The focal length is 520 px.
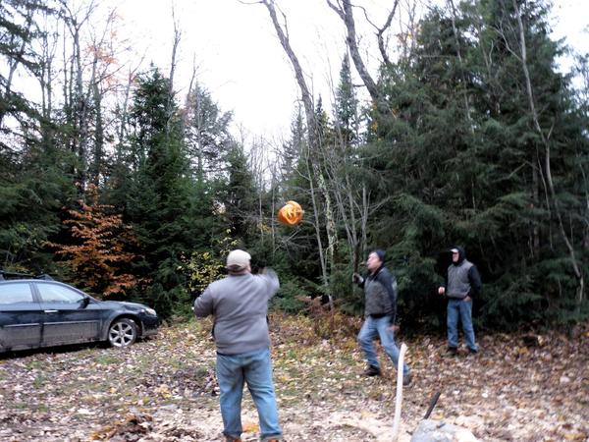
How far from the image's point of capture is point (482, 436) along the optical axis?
17.3ft

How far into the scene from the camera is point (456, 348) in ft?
29.2

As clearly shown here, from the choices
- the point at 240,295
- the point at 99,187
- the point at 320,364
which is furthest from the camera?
the point at 99,187

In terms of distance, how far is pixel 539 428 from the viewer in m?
5.44

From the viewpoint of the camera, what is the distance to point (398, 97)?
35.3 ft

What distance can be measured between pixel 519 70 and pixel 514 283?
4056 mm

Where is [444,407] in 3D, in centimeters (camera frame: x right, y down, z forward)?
(182, 227, 638)

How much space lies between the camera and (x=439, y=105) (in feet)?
34.5

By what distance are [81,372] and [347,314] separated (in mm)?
5757

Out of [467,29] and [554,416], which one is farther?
[467,29]

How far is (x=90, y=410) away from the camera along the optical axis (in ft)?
22.2

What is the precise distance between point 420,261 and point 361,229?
11.6ft

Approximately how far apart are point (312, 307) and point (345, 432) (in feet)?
23.2

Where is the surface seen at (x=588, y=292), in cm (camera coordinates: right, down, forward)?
(548, 133, 976)

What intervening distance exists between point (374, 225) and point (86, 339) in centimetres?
663

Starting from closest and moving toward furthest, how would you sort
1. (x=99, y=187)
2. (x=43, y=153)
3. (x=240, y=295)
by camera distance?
1. (x=240, y=295)
2. (x=43, y=153)
3. (x=99, y=187)

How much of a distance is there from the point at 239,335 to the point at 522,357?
607 cm

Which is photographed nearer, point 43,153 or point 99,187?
point 43,153

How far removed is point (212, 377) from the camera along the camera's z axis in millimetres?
8344

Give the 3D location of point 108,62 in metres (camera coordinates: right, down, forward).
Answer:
(-9.92, -8.45, 27.91)

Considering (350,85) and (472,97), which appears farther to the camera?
(350,85)

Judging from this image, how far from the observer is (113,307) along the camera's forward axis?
37.8 ft

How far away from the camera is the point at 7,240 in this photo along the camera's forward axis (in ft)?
49.0
